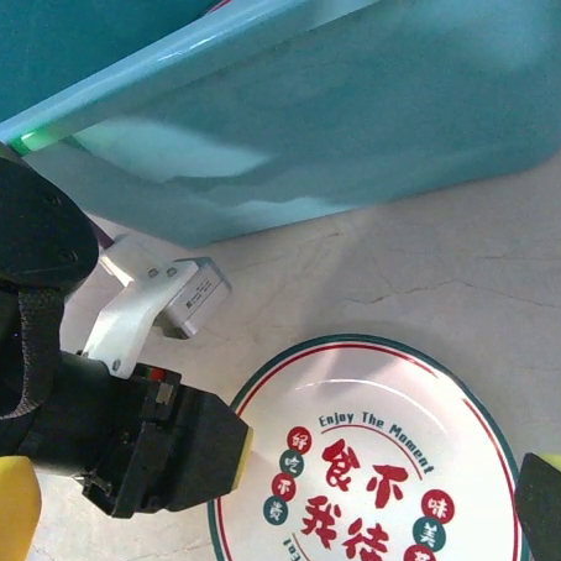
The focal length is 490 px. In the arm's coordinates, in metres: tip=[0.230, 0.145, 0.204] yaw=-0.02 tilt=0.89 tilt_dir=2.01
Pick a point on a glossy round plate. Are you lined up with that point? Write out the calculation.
Glossy round plate: at (378, 482)
Where the gripper would land, going straight down: (453, 461)
Offset right in the picture ≈ -0.041 m
Offset up in the picture ≈ -0.011 m
Picture right, in the arm's axes = (cos(yaw), sin(yaw)) = (cos(-0.02), sin(-0.02)) = (1.000, -0.020)
Picture up, in the arm's axes = (-sin(yaw), cos(yaw)) = (0.020, 1.000)
Move = offset right × picture right + offset up × picture up = -0.041 × (1.000, -0.020) + (-0.011) × (0.020, 1.000) = (-0.041, -0.010) m
Goal = tip + move = (0.230, 0.145) + (-0.041, -0.010) = (0.189, 0.135) m
Distance to move = √((-0.041)² + (-0.010)²) = 0.042 m
Lined up (within 0.02 m)? 0.042 ≥ 0.02, so no
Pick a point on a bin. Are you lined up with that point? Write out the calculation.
Bin: at (252, 116)
Where the gripper would land, going straight down: (453, 461)
Offset right in the picture ≈ -0.041 m
Offset up in the picture ≈ 0.140 m
Picture right, in the arm's axes = (cos(yaw), sin(yaw)) = (cos(-0.02), sin(-0.02)) = (1.000, -0.020)
Picture up, in the arm's axes = (-sin(yaw), cos(yaw)) = (0.020, 1.000)
Move = offset right × picture right + offset up × picture up = -0.041 × (1.000, -0.020) + 0.140 × (0.020, 1.000) = (-0.038, 0.141) m
Goal = tip + move = (0.230, 0.145) + (-0.038, 0.141) = (0.192, 0.286) m
Distance to move = √((-0.038)² + 0.141²) = 0.146 m
Lined up (within 0.02 m)? 0.146 ≥ 0.02, so no
